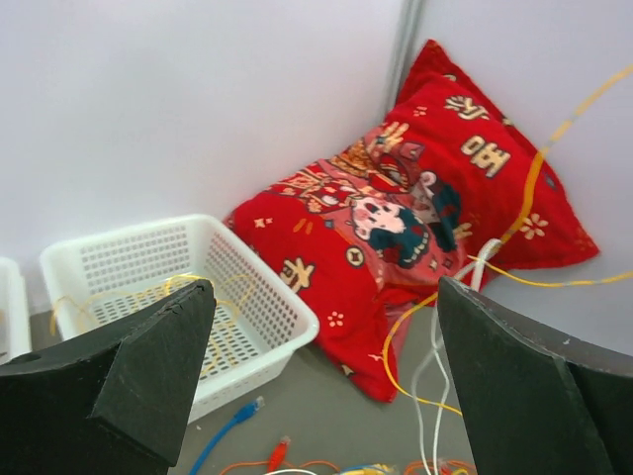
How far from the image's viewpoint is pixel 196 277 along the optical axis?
68.1 cm

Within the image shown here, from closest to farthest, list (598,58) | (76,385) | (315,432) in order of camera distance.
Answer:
(76,385)
(315,432)
(598,58)

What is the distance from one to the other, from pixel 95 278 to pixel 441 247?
1.953 feet

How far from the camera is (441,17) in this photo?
773mm

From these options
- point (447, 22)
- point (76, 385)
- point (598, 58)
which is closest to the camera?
point (76, 385)

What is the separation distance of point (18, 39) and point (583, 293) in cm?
91.4

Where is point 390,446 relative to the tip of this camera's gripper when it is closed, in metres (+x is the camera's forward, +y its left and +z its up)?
(0.326, -0.084, -0.240)

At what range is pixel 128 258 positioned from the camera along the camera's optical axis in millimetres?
624

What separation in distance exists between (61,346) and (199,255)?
2.076ft

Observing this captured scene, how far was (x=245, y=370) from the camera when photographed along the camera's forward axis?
419mm

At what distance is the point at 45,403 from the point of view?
0.06 m

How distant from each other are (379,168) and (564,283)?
401mm

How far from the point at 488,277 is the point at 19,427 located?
2.658 ft

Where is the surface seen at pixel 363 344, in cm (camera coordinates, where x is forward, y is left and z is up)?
(58.6, -6.4, -16.2)

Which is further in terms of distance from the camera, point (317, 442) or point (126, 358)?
point (317, 442)

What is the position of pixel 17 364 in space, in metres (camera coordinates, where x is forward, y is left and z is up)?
(0.069, 0.055, -0.023)

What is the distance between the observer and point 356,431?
1.600 feet

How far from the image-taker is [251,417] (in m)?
0.48

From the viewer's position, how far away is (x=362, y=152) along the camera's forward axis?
0.80 m

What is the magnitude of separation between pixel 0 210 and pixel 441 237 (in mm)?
692

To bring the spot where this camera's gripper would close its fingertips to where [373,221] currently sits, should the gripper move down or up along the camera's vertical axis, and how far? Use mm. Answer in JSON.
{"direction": "up", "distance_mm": 48}

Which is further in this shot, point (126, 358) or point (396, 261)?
point (396, 261)

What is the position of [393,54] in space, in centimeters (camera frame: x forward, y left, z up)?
(84.2, -15.7, 40.1)

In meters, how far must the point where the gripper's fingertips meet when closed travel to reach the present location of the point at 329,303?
0.43

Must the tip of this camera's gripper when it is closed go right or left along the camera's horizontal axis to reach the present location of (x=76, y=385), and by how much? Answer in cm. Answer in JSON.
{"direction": "left", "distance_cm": 4.5}

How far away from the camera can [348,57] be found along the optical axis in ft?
2.53

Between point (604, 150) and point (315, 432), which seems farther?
point (604, 150)
